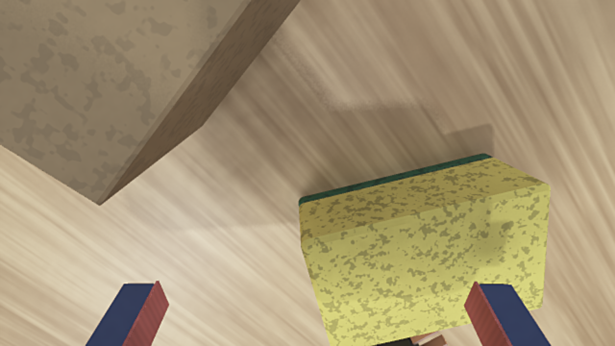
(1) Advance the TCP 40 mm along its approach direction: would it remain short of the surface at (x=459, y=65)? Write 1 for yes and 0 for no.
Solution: 1
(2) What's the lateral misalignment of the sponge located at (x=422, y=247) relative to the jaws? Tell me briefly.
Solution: For the sponge located at (x=422, y=247): 41 mm right.
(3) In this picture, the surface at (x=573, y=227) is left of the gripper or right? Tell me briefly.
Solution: right
